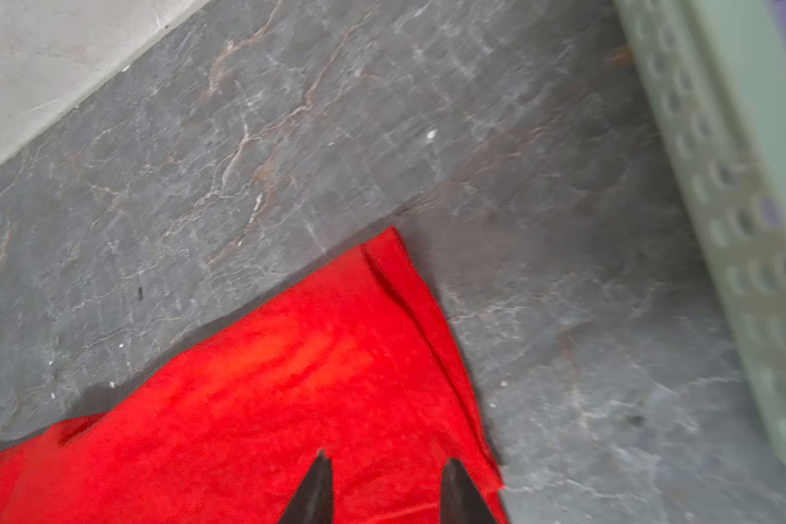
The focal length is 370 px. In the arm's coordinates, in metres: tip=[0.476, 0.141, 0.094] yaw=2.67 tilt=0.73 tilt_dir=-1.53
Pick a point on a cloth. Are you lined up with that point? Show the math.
Cloth: at (147, 493)
Going straight down, the gripper lands at: (453, 408)
Gap right in the picture ≈ -0.191 m
Gap up in the picture ≈ -0.061 m
Picture right, in the arm's axes = (cos(yaw), sin(yaw)) = (cos(2.67), sin(2.67)) = (-0.891, 0.454)
Picture up, in the arm's axes = (-sin(yaw), cos(yaw)) = (-0.454, -0.891)
Move = gap right · picture right + gap up · picture up = -0.191 · (-0.891, 0.454) + (-0.061) · (-0.454, -0.891) = (0.198, -0.032) m
Goal = tip + move = (0.476, 0.141) + (0.198, -0.032) = (0.674, 0.109) m
Length of the move = √(0.198² + (-0.032)²) = 0.201 m
Lined up (within 0.02 m)? 0.201 ≥ 0.02, so no
